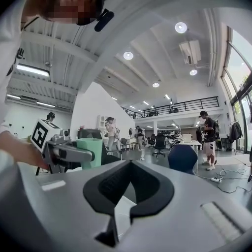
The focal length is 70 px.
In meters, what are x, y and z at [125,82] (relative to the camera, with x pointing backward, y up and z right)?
(-6.233, 3.998, -0.065)

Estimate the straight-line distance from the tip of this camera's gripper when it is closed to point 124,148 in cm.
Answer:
495.7

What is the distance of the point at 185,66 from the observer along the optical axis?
3421 millimetres

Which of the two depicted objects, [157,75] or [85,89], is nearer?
[85,89]

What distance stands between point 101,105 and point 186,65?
6.375 m

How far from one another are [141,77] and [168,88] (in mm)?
2959

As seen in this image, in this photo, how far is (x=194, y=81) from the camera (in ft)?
12.853

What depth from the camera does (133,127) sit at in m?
5.720

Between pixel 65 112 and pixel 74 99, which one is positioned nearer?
pixel 74 99

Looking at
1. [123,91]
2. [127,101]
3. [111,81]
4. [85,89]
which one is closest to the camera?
[85,89]

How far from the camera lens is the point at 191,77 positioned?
4063 millimetres

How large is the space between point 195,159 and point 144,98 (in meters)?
8.270

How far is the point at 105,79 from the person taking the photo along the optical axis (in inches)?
240.36

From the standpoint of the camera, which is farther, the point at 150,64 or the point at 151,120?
the point at 151,120

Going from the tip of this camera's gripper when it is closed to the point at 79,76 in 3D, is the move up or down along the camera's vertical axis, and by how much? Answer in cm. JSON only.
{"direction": "up", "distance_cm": 155.6}

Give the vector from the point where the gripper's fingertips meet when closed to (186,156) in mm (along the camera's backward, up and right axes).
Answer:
(-749, -414, 879)

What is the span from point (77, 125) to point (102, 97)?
2.147 metres

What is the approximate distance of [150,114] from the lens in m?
6.944

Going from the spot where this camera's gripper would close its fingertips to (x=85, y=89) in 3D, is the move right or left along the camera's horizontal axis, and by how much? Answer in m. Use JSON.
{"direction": "left", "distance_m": 1.348}

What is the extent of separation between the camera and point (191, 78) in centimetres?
403.0

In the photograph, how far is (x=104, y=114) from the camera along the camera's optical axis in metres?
3.895

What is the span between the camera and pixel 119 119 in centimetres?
466.5

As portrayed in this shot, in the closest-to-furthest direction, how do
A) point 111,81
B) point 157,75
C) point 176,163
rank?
1. point 176,163
2. point 157,75
3. point 111,81

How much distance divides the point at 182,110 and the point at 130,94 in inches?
228.10

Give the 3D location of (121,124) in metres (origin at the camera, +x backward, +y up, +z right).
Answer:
(-4.735, 0.110, -0.300)

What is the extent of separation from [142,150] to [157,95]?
6.222 metres

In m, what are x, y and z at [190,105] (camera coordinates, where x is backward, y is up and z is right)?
(-4.305, 1.515, 4.767)
